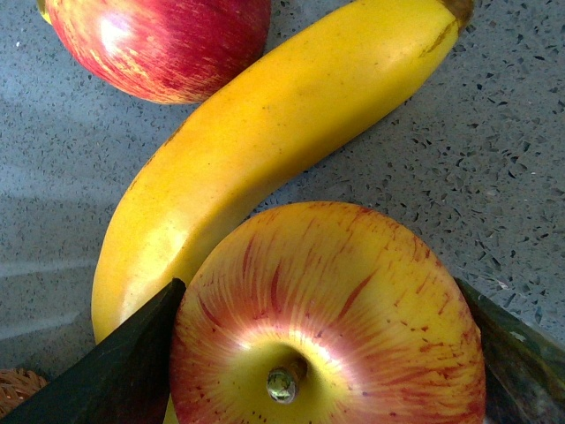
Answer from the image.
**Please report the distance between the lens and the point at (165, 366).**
9 centimetres

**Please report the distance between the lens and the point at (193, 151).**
11 centimetres

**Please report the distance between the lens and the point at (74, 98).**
20 centimetres

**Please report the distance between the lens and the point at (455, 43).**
12 centimetres

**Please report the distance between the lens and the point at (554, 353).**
7 centimetres

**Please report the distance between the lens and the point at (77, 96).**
20 centimetres

